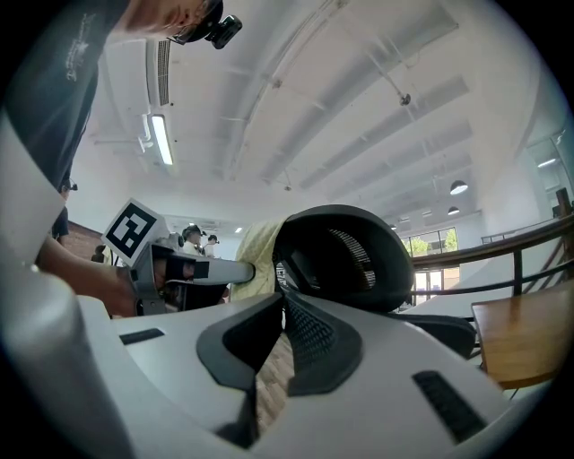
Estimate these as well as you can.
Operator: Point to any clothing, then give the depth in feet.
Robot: [256, 252], 0.5 feet
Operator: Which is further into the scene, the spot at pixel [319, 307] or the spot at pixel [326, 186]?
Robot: spot at pixel [326, 186]
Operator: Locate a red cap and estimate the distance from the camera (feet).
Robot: no red cap visible
